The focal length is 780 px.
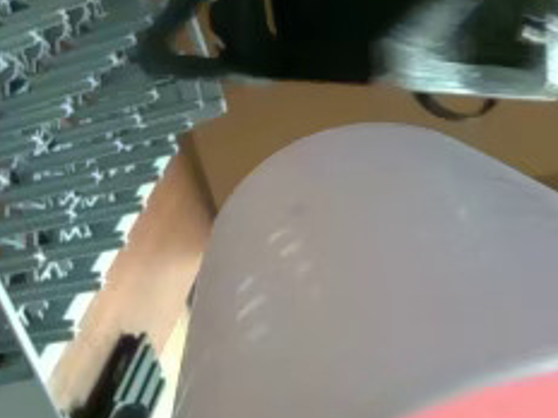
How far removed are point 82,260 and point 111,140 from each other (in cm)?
9.6

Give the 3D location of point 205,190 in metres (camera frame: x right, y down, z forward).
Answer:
(-0.097, -0.024, 1.002)

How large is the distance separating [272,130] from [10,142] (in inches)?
18.23

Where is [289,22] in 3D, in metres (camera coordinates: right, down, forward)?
(0.004, -0.080, 0.334)

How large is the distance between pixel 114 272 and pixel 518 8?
532mm

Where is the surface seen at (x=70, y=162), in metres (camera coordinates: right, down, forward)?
(-0.154, -0.035, 0.562)

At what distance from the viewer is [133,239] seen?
2.555 feet

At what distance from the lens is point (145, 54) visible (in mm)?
304

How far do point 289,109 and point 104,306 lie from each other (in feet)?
1.147

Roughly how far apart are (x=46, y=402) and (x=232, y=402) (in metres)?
0.372

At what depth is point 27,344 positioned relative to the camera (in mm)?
404

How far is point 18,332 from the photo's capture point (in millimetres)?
397

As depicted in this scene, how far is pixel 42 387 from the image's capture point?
41.1 centimetres

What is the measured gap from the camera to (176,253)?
87.5 cm

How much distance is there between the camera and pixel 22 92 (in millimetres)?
573

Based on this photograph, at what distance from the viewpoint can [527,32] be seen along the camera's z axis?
26.8 centimetres

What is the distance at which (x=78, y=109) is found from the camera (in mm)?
615
